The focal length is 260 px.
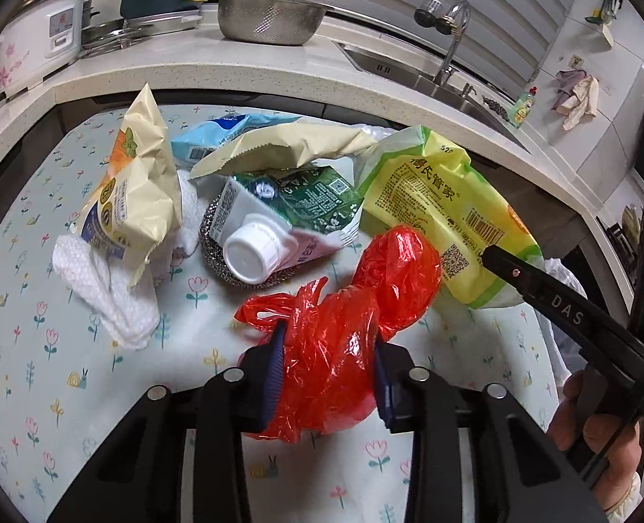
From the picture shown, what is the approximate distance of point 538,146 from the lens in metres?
0.786

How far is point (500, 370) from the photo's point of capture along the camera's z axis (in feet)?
0.629

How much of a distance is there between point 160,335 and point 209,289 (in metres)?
0.048

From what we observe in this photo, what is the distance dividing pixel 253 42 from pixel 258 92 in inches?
8.17

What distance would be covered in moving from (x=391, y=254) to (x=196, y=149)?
18.3 centimetres

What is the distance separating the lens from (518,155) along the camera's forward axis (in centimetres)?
44.2

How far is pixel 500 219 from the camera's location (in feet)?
0.487

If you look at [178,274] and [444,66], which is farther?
[444,66]

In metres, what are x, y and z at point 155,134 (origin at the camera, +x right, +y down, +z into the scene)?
(-0.094, -0.071, 0.115)

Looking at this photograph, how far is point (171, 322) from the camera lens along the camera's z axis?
15.2 cm

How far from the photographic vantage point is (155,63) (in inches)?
9.64

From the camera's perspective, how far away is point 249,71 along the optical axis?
28.8 cm

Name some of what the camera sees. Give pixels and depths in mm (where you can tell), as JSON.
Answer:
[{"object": "flowered table cloth", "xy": [46, 364]}, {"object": "crumpled red plastic bag", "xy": [346, 321], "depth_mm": 109}, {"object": "blue packet", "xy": [222, 132], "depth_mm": 206}, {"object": "steel scourer", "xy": [213, 252], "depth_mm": 167}, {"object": "white cap", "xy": [251, 253]}]

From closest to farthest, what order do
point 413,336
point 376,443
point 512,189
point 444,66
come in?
point 376,443 < point 413,336 < point 512,189 < point 444,66

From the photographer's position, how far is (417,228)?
0.197 metres

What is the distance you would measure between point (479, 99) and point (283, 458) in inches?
49.56

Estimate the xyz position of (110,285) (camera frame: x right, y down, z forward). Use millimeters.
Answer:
(-148, 17, 140)

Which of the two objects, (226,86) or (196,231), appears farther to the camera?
(226,86)
